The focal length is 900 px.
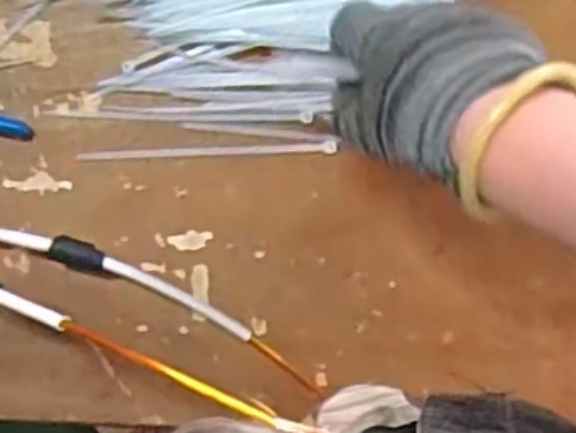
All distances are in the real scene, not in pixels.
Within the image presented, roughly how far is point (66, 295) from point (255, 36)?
18.2 cm

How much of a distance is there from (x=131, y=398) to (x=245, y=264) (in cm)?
10.3

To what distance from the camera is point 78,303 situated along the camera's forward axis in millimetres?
516

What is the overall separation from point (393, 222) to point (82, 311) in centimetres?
18.6

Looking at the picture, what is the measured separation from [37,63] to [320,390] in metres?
0.249

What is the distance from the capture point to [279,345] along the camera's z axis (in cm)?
51.6

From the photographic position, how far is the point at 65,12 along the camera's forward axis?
518 mm

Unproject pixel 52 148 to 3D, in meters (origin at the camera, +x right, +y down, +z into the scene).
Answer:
(-0.137, -0.039, 0.519)

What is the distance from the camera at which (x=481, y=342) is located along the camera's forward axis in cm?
52.1

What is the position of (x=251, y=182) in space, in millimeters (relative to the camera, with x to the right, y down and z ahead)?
(-21, -19, 521)

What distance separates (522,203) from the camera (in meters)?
0.371

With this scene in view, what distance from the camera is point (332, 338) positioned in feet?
1.702

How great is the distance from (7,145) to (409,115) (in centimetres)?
24.4

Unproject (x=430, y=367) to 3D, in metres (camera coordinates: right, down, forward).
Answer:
(0.081, 0.088, 0.521)

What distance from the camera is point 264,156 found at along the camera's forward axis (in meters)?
0.519

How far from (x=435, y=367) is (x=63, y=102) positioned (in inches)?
10.36

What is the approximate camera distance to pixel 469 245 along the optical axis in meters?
0.519

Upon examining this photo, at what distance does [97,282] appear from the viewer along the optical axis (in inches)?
20.13
